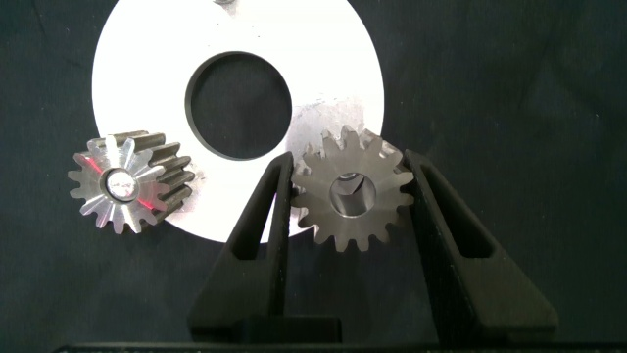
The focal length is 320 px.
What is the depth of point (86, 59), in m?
0.15
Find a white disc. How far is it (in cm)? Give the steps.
Location: (167, 35)
Edge pixels: (96, 121), (382, 121)
Span in the image = 382 - 96 = 286 px
Actual span: about 13.4 cm
Distance = focal length * actual span / span in the image = 320 * 13.4 / 286 = 15.0 cm
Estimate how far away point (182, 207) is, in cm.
15.8
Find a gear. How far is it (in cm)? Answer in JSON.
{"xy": [133, 190], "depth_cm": 12.7}
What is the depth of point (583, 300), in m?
0.18
